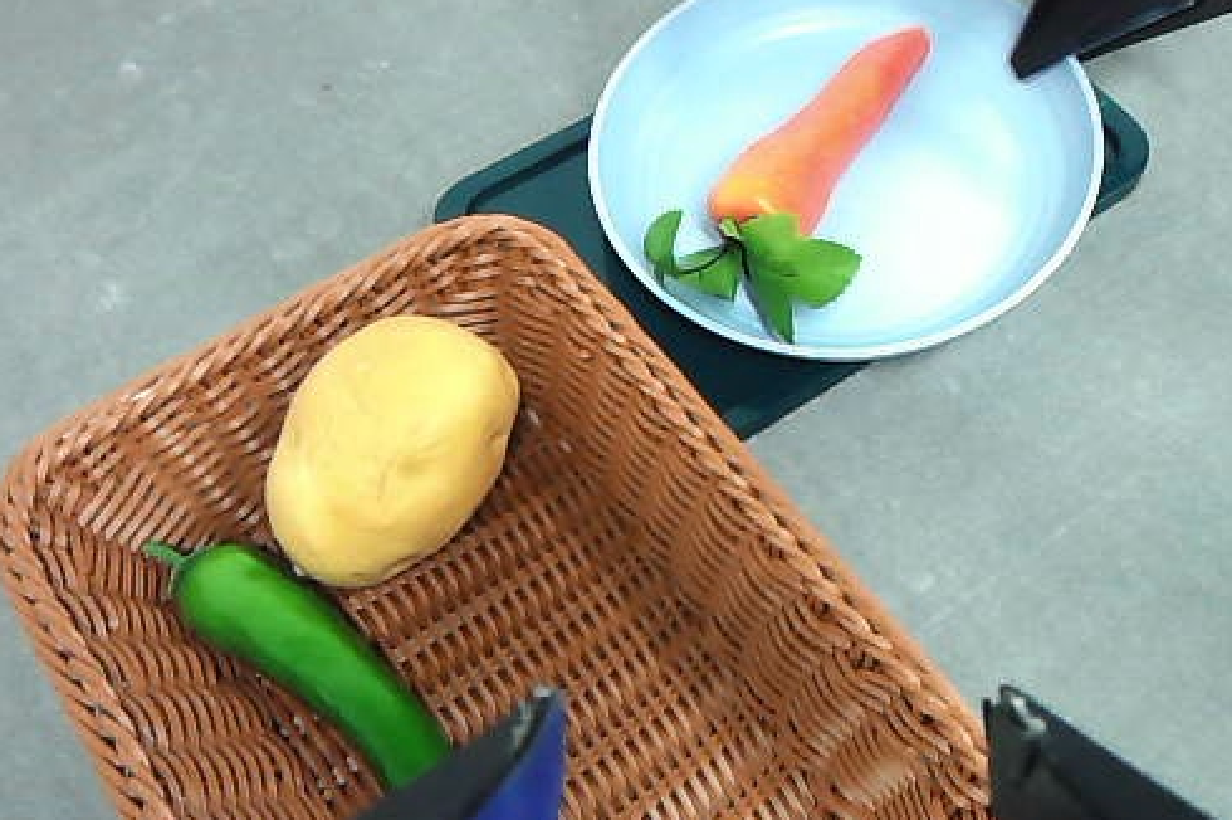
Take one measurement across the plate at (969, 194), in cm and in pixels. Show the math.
Actual size ~ 20.6 cm
Edges: (589, 157), (1102, 157)
Size in pixels = 1102 - 589 = 513 px
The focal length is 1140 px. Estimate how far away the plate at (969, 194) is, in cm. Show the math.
Depth = focal length * actual size / size in pixels = 1140 * 20.6 / 513 = 45.8 cm
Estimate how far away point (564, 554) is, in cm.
39.1
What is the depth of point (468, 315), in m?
0.403
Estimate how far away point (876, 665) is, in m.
0.325
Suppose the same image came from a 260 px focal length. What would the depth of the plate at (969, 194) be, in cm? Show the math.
Depth = focal length * actual size / size in pixels = 260 * 20.6 / 513 = 10.4 cm
